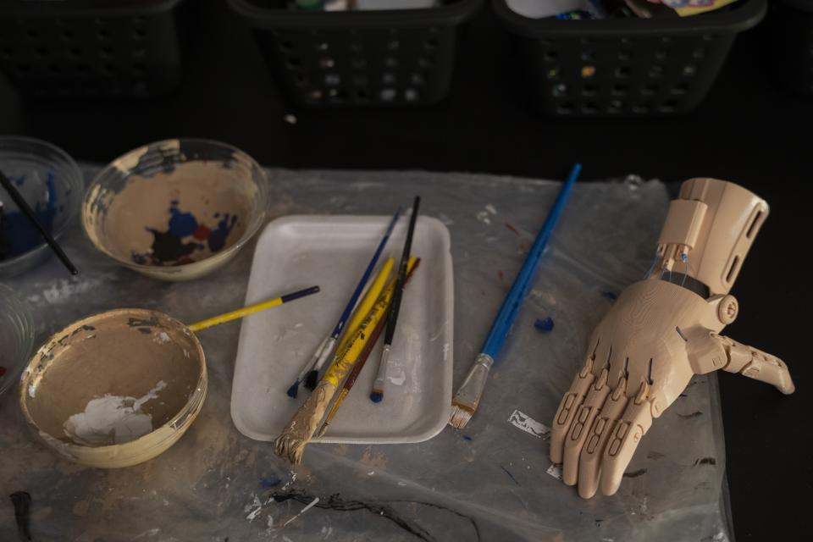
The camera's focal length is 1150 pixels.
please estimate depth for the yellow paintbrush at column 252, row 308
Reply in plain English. About 90.4 centimetres from the camera.
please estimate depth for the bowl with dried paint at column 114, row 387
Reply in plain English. About 85.8 centimetres from the camera.
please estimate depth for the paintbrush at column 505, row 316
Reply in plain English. About 89.7 centimetres from the camera.
